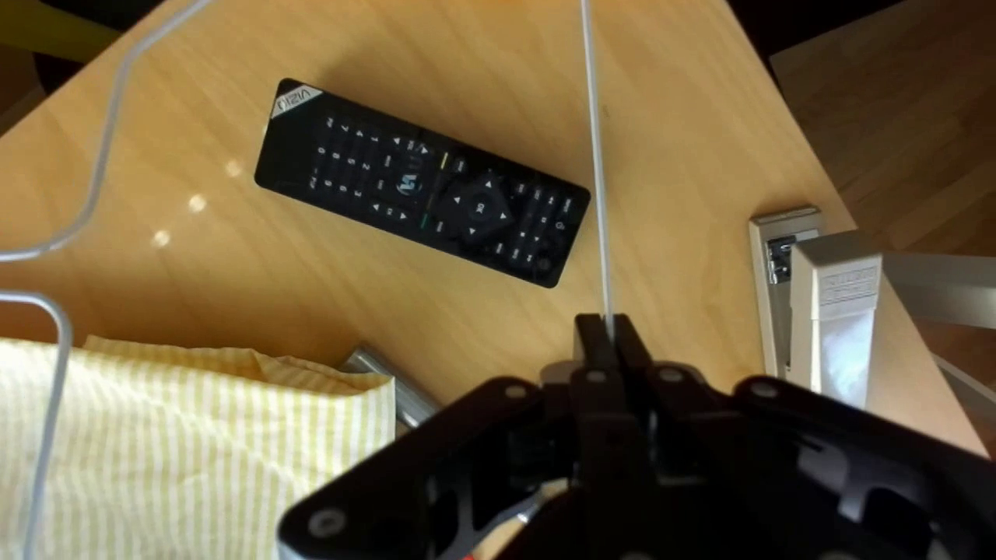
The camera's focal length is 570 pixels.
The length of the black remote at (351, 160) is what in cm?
16.2 cm.
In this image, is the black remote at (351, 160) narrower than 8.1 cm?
Yes.
